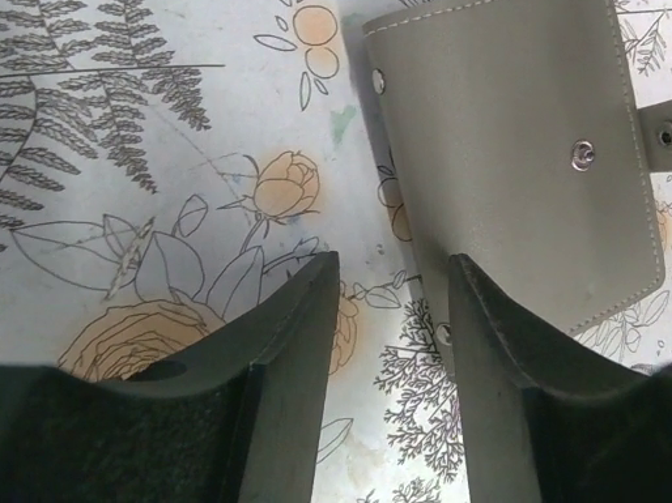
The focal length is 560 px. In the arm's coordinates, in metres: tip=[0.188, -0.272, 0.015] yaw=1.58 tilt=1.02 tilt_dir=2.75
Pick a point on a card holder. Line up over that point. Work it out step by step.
Card holder: at (524, 157)
Spot straight below the gripper: (372, 262)
Error right in the image ~ 0.035 m
Error up in the image ~ 0.031 m
Image right, in the arm's axes = (cos(yaw), sin(yaw)) = (cos(1.58), sin(1.58)) = (-0.009, 1.000)
Image up, in the arm's axes = (-sin(yaw), cos(yaw)) = (-1.000, -0.009)
Move = error right * image right + error up * image up = 0.035 * (-0.009, 1.000) + 0.031 * (-1.000, -0.009) = (-0.031, 0.035) m
Target = tip + move = (0.188, -0.272) + (-0.031, 0.035) = (0.157, -0.237) m
Distance to move = sqrt((-0.031)**2 + 0.035**2) = 0.047 m
Lined up before moving (within 0.02 m)? 0.047 >= 0.02, so no
